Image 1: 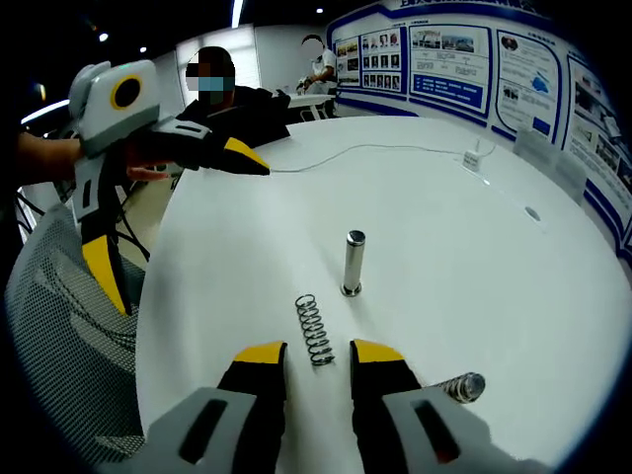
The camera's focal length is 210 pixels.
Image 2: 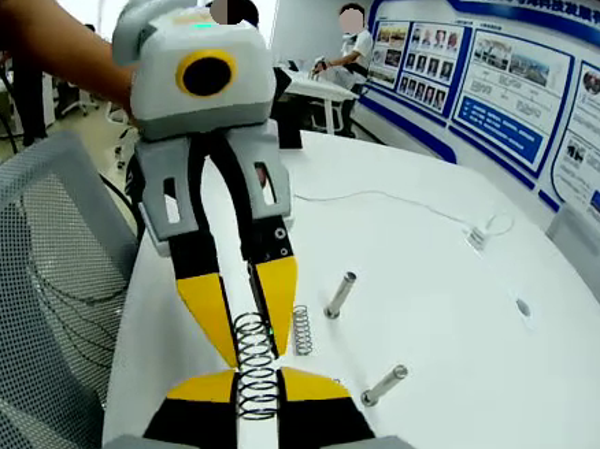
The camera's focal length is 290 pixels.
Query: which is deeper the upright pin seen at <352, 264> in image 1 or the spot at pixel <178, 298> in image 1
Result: The spot at pixel <178, 298> in image 1
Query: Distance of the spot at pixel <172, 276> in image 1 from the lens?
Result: About 0.183 metres
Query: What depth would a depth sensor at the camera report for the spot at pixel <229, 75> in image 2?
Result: About 0.118 metres
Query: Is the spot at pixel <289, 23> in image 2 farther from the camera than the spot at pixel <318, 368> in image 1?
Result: Yes
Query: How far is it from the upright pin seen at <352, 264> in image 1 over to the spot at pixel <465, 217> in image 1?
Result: About 0.197 metres
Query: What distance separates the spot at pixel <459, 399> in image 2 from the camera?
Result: About 0.233 metres
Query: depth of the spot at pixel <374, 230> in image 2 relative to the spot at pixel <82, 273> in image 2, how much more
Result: About 0.225 metres
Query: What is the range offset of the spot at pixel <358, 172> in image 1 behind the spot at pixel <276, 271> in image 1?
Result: About 0.133 metres
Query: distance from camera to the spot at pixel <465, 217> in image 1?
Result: About 0.223 metres
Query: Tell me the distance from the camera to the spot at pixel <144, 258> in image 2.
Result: About 0.294 metres
